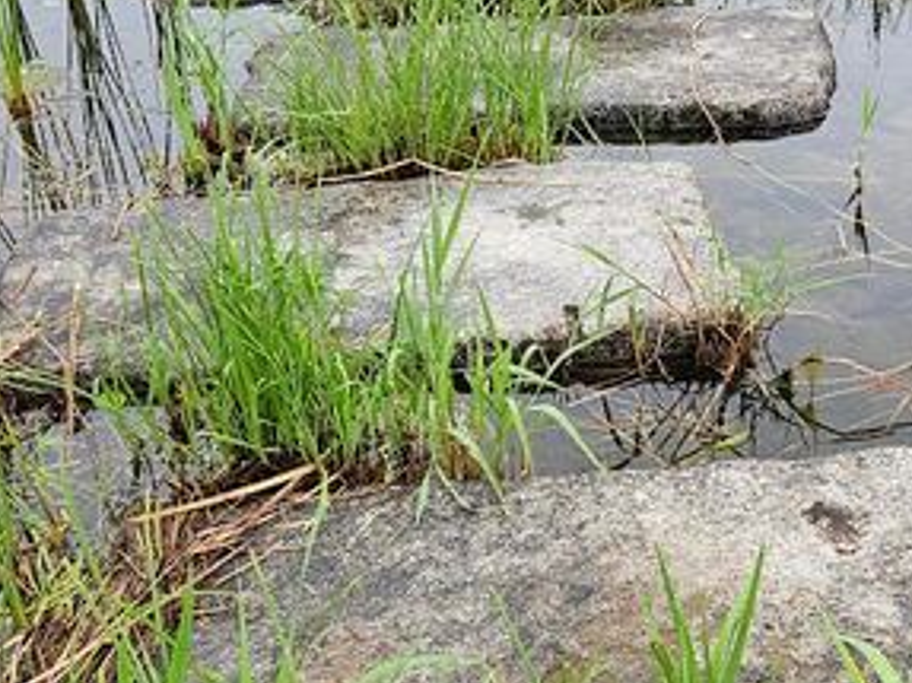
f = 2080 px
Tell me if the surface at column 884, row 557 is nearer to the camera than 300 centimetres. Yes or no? yes
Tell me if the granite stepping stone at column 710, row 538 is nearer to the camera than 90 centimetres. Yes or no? no
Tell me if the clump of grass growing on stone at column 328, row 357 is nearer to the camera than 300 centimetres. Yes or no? yes
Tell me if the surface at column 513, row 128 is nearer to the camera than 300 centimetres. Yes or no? yes
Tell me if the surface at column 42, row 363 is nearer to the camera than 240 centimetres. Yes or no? yes
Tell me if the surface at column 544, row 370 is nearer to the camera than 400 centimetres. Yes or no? yes
